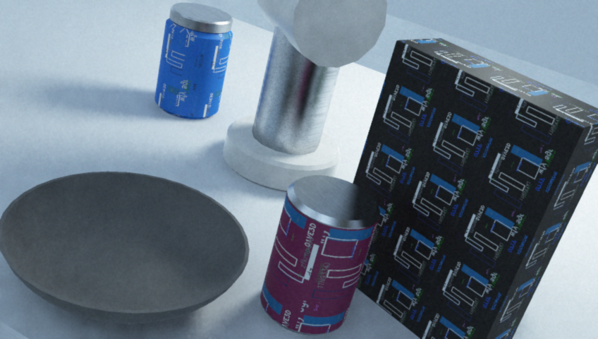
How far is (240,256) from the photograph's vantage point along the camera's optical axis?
0.538 metres

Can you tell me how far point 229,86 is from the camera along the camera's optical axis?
97.4cm

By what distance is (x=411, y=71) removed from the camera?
1.704 feet

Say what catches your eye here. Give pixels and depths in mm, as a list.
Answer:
- bowl (123, 246): 568 mm
- jar (193, 61): 798 mm

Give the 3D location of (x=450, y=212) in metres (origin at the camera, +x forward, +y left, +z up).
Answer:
(0.515, -0.118, -0.033)

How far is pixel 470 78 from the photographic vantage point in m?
0.484

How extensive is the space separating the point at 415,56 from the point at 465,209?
0.124 m

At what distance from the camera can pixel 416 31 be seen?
4.819 meters

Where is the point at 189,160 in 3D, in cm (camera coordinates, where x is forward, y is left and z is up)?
(74.2, 12.3, 1.0)

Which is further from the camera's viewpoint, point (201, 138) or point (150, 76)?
point (150, 76)

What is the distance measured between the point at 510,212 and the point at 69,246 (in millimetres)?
352

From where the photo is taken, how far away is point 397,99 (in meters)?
0.533

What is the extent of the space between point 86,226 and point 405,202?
0.897ft

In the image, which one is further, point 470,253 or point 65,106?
point 65,106

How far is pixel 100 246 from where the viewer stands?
22.05 inches

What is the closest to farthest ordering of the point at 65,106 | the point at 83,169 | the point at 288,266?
the point at 288,266 < the point at 83,169 < the point at 65,106

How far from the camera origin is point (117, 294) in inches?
20.16

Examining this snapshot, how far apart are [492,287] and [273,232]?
23.0 centimetres
